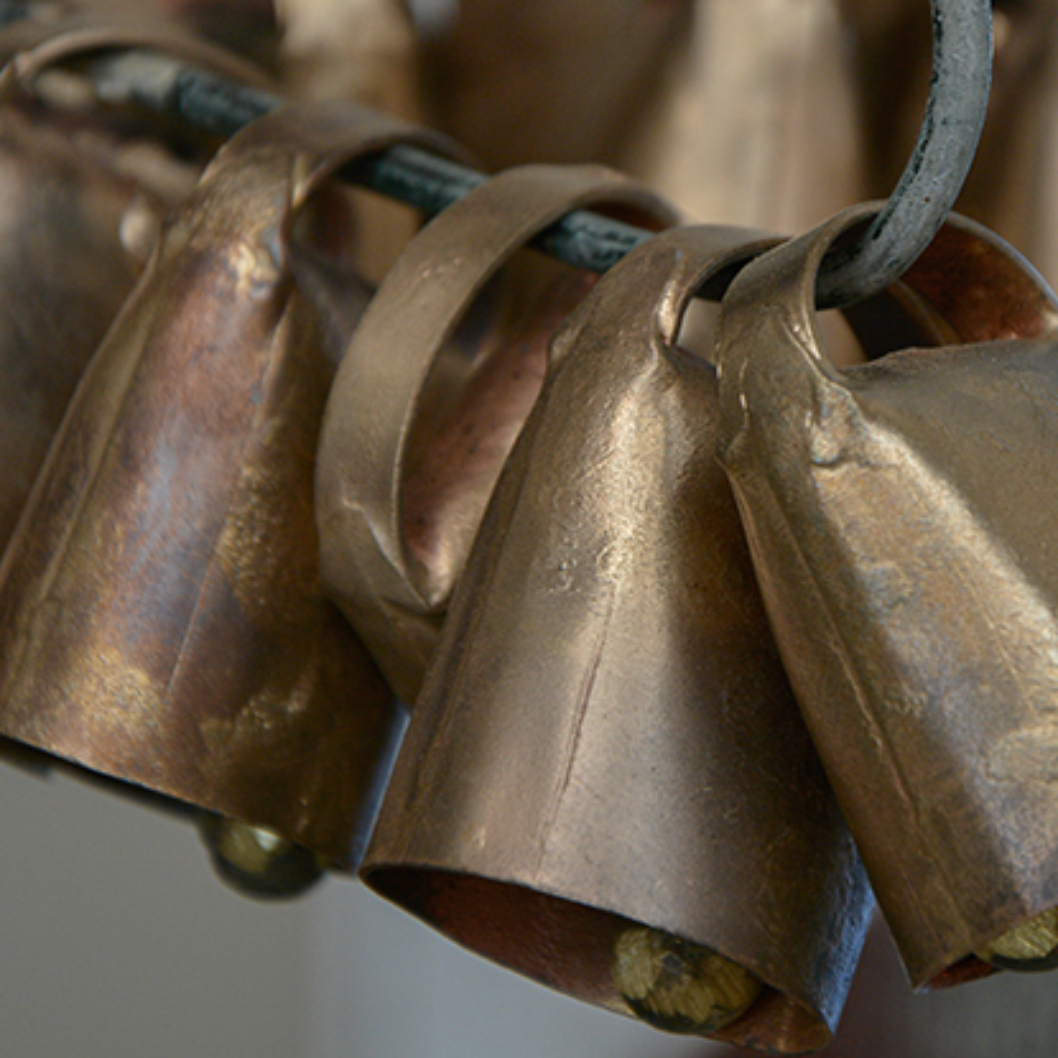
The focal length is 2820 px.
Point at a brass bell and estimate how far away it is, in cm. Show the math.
Position in the image: (623, 710)
Endpoints: (608, 274), (653, 1023)
Apparent span = sqrt((653 - 608)^2 + (1023 - 274)^2) = 750 px
True span ≈ 7.8 cm
Depth = focal length * true span / apparent span = 2820 * 7.8 / 750 = 29.3 cm
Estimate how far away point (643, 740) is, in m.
0.286
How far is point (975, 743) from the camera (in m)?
0.273
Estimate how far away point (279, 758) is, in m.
0.330
